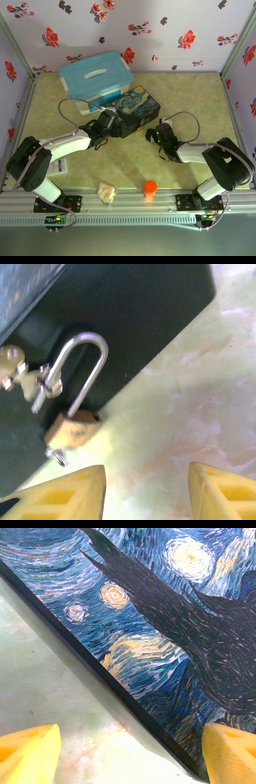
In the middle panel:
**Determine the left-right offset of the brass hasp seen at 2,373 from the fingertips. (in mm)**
64 mm left.

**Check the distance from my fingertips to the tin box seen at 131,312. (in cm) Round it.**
8 cm.

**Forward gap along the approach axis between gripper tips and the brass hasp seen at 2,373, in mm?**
18 mm.

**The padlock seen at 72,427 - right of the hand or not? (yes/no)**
No.

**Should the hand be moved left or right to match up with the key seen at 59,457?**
Left.

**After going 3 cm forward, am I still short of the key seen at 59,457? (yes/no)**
Yes.

